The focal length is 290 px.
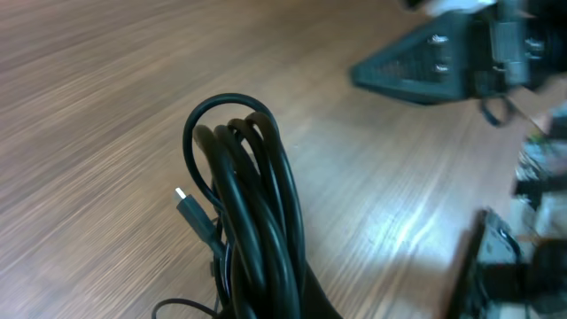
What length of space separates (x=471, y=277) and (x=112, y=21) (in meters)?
0.655

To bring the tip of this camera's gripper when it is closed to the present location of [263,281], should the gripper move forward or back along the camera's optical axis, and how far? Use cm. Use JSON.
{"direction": "back", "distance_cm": 2.5}

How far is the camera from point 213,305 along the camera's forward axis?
0.319 m

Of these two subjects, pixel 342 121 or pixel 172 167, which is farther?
pixel 342 121

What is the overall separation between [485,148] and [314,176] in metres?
0.446

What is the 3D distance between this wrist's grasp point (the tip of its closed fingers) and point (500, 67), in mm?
208

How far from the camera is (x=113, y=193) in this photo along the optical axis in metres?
0.321

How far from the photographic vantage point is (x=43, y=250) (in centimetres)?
28.0

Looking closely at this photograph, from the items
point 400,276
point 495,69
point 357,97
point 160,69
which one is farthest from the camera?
point 357,97

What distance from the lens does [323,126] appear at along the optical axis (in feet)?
1.554

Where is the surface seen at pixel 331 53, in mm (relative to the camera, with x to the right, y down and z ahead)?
(91, -203, 546)

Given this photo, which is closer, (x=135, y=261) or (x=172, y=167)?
(x=135, y=261)

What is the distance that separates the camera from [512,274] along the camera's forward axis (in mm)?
407

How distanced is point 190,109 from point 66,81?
0.145 m

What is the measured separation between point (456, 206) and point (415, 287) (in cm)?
18.9

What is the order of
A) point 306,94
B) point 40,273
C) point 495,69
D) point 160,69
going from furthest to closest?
point 306,94 > point 160,69 > point 40,273 > point 495,69

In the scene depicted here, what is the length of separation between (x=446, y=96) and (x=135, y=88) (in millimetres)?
358

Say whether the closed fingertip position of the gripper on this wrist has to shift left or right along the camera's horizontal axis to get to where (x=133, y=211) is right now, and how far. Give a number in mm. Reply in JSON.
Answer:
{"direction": "left", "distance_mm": 169}

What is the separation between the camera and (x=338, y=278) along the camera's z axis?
0.387 meters

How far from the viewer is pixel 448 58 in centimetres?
21.0

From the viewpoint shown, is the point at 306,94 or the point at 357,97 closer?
the point at 306,94

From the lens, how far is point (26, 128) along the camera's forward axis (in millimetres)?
311

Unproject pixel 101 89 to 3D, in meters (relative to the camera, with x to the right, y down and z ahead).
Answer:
(-0.229, -0.088, 0.357)

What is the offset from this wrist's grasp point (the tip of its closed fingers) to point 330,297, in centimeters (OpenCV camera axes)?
(6.2, 14.5, 27.8)

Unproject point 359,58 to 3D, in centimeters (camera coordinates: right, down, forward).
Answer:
(15.0, -20.4, 57.2)

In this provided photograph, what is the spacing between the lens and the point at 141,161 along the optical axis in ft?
1.131

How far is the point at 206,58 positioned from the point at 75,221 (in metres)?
0.276
